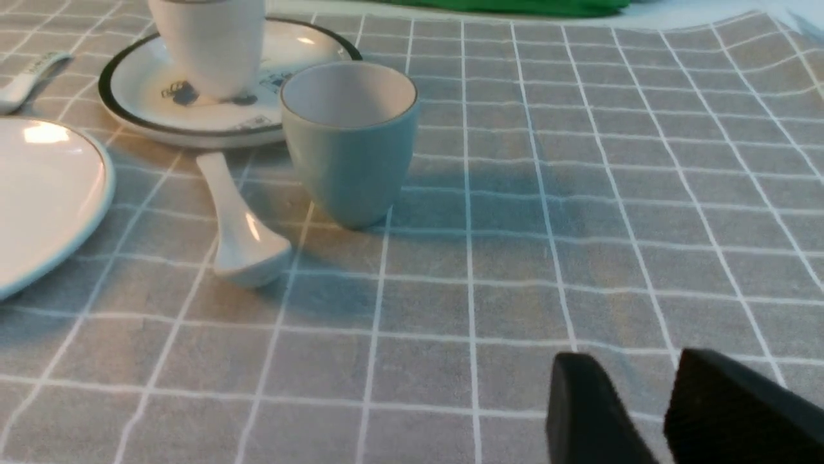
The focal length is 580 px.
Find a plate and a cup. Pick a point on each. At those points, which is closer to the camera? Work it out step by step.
Plate: pixel (152, 102), depth ≈ 43.0 cm
Cup: pixel (350, 108), depth ≈ 34.4 cm
Comparison: 34.4 < 43.0
Closer to the camera: cup
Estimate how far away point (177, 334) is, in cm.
28.4
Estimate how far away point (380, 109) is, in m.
0.34
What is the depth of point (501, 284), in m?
0.32
